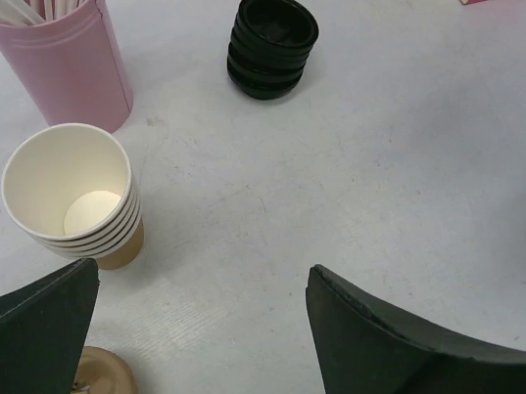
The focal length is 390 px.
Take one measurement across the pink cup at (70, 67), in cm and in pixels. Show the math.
Physical size ≈ 9.4 cm
Opposite edges: (21, 81), (119, 54)
Apparent size = √((119 - 21)² + (81 - 54)²) = 102 px
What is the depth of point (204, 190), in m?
0.41
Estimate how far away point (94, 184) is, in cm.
33.1
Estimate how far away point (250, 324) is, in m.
0.37
